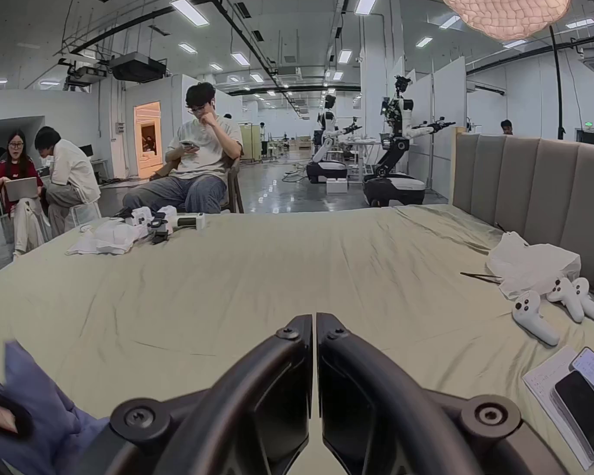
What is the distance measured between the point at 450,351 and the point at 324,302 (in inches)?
10.16

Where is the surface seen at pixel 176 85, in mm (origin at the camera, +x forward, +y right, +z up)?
(5704, -3613, 4243)

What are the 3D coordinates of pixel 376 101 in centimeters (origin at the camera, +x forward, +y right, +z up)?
(505.2, 185.9, 321.7)

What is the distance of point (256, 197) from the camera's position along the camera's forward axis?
3542 millimetres

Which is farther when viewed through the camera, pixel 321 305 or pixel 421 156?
pixel 421 156

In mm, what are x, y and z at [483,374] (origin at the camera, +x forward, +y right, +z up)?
(263, 271, -217)

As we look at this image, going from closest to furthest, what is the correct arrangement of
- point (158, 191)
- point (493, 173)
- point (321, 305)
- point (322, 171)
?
point (321, 305) → point (493, 173) → point (158, 191) → point (322, 171)

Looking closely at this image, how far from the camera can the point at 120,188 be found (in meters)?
5.224

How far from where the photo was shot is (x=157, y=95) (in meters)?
5.769

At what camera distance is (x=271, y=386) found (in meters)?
0.067

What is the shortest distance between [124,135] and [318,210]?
278.73 inches

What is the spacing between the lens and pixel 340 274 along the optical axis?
1.906 feet

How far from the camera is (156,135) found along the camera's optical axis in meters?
6.344

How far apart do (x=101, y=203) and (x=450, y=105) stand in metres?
6.238

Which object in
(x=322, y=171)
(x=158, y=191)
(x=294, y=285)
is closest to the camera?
(x=294, y=285)

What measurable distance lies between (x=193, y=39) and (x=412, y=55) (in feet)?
21.381

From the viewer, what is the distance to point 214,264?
0.653 meters

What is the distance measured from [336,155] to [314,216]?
3.848 meters

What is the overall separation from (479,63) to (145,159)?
1117.4 cm

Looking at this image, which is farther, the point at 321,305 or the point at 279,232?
the point at 279,232

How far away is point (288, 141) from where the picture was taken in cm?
674.0

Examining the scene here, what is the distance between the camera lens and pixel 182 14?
2908 mm
